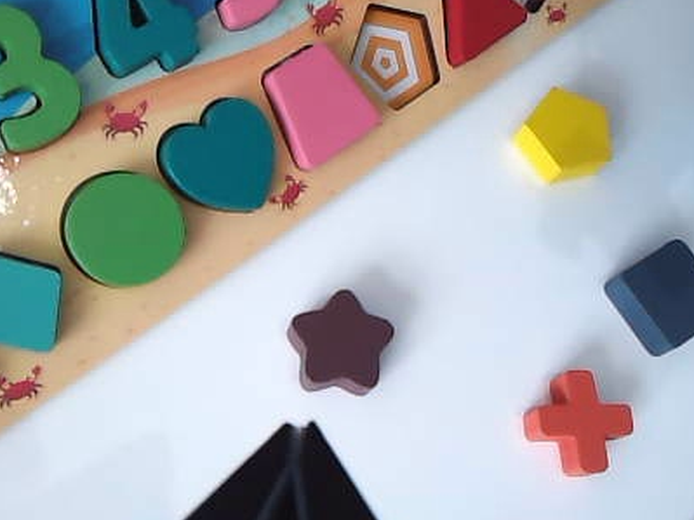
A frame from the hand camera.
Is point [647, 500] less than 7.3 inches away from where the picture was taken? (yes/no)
No.
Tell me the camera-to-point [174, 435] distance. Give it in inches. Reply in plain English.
9.6 inches.
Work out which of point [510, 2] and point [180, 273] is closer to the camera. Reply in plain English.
Point [180, 273] is nearer the lens.
